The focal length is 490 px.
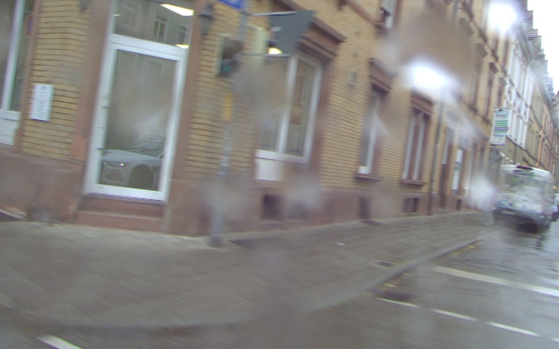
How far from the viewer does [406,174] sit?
51.3ft

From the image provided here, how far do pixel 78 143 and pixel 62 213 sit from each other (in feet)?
3.13

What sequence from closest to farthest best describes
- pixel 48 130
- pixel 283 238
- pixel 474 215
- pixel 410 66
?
1. pixel 48 130
2. pixel 283 238
3. pixel 410 66
4. pixel 474 215

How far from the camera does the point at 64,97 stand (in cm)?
716

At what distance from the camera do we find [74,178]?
7.16 m

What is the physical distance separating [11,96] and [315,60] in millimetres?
5390

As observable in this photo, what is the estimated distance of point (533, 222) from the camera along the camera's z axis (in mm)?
17501

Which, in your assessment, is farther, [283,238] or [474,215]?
[474,215]

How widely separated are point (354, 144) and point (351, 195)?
120 cm

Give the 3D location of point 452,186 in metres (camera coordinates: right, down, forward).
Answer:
(7.45, 0.49, 20.11)

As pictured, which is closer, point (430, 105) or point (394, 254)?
point (394, 254)

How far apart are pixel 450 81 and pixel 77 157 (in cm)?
1444

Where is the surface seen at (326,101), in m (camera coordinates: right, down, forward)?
(1.01, -1.49, 10.22)

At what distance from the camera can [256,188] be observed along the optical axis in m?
8.49

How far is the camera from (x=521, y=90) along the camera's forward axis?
1328 inches

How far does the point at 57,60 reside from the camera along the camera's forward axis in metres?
7.27

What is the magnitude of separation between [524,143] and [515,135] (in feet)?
14.2

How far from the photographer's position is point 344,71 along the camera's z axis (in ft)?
35.0

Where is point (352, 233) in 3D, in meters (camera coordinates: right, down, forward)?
(1.57, 1.22, 10.29)

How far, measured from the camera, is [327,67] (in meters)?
10.2

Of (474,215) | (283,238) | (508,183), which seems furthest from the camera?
(474,215)

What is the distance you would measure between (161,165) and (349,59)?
5.11m
